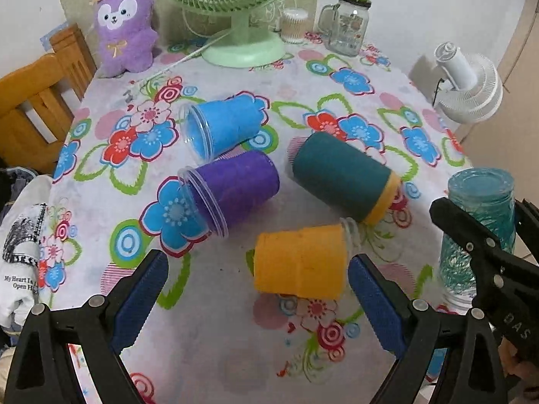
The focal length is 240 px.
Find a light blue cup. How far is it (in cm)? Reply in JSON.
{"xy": [214, 127], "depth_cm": 23.4}
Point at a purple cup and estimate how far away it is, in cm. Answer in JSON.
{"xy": [225, 190], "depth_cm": 19.1}
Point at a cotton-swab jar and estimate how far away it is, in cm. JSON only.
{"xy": [293, 22], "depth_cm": 41.1}
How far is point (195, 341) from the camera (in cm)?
18.1
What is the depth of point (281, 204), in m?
0.255
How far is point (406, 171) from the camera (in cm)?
27.9
